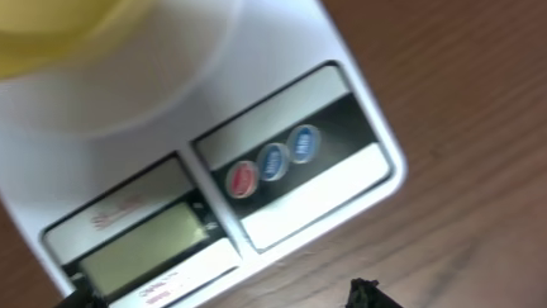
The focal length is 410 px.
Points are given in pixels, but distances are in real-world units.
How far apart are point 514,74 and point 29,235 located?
0.223 metres

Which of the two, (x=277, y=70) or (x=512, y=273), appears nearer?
(x=277, y=70)

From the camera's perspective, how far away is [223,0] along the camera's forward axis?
15.3 cm

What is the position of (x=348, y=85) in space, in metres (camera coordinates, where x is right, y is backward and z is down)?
(0.030, -0.170, -0.027)

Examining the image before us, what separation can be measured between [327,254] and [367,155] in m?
0.050

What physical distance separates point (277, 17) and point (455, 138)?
98mm

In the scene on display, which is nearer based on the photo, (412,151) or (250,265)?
(250,265)

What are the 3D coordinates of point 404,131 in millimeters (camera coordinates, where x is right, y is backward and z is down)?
(58, -193, -10)

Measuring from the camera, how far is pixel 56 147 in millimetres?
157

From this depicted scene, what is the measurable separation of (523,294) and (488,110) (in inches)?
3.37

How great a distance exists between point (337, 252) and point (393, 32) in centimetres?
10.3

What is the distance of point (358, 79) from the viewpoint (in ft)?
0.560

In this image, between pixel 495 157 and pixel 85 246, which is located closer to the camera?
pixel 85 246

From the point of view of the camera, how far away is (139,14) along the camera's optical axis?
14.7 cm

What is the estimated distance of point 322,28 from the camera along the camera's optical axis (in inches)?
6.60

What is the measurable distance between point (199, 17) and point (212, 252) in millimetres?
93

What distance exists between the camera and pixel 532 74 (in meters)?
0.199

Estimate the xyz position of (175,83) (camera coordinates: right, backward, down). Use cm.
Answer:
(-3.8, -15.4, -2.7)

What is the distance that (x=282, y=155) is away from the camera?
169 millimetres

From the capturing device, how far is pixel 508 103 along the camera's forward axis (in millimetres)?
198

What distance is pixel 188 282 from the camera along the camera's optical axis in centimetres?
16.9
